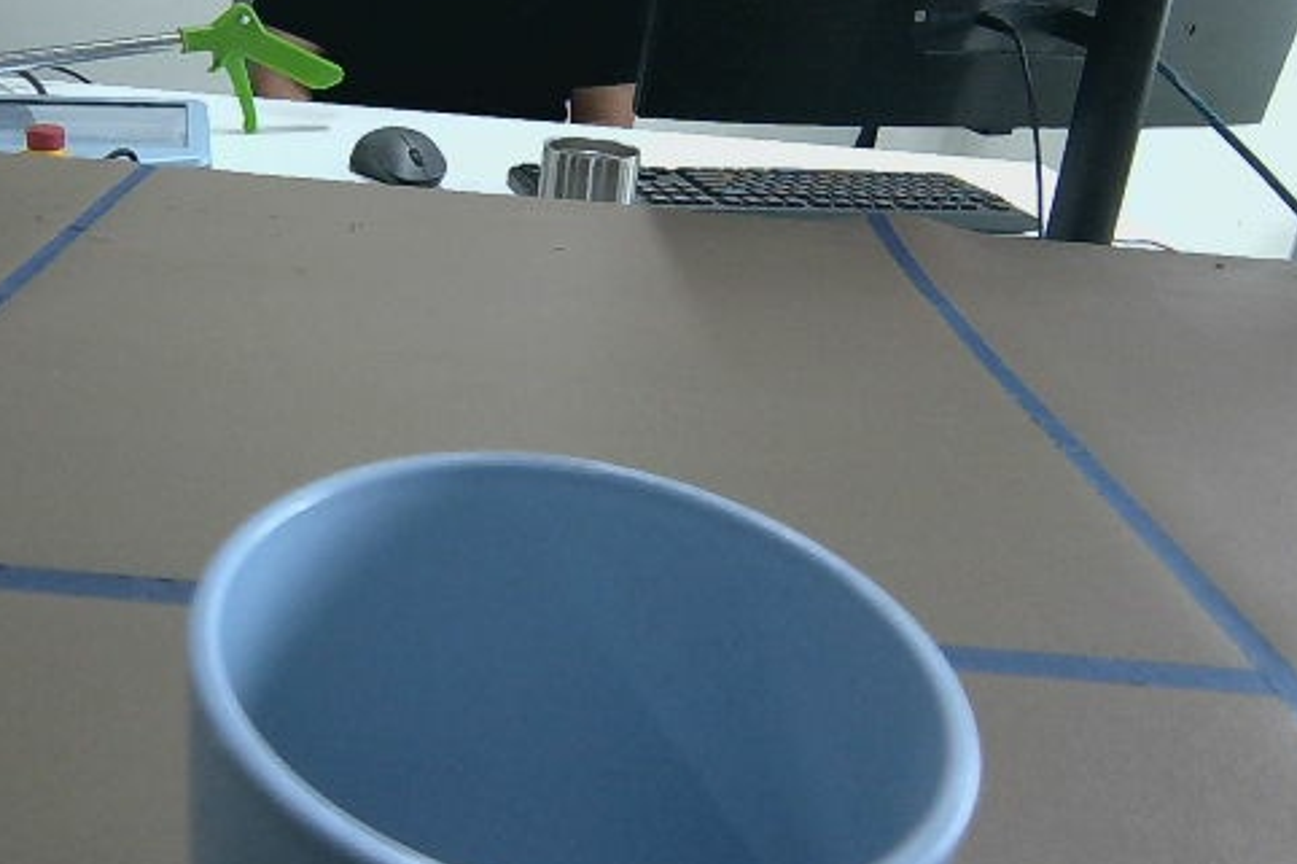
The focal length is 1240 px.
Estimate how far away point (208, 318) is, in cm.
48.4
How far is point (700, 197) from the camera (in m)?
1.04
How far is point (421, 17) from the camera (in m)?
1.51
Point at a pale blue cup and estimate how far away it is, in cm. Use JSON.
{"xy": [536, 711], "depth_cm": 16.4}
